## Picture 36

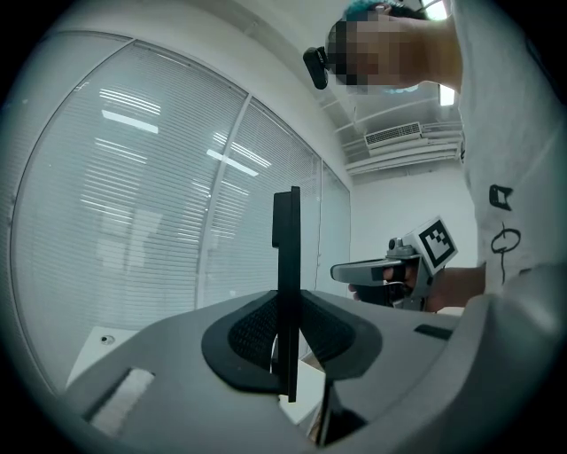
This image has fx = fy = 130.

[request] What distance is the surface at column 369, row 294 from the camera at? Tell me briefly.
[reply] Estimated at 0.17 metres.
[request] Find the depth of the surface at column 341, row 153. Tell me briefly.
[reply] 2.04 metres, roughly.
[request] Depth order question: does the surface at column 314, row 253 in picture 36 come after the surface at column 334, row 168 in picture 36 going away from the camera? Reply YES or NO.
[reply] NO.
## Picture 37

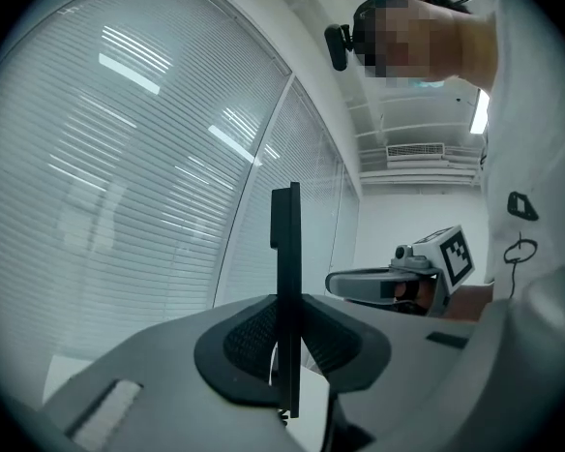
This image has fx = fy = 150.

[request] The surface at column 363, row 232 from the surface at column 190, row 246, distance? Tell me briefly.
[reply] Just about 2.34 metres.
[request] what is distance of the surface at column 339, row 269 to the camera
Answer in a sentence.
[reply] It's 1.47 metres away.
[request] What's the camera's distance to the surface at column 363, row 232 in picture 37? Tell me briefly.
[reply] Looks like 2.15 metres.
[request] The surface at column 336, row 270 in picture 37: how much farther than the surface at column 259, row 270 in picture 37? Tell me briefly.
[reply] Roughly 0.75 metres.
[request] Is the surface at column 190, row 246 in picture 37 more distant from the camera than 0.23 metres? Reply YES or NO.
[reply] YES.
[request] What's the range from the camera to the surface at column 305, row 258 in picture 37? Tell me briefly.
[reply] 0.93 metres or so.
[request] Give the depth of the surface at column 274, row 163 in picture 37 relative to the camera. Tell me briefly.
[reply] 0.68 metres from the camera.
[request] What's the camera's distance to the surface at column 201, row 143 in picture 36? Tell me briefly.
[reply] 0.59 metres.
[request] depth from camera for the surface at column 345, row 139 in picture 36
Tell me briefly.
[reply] Approximately 2.15 metres.
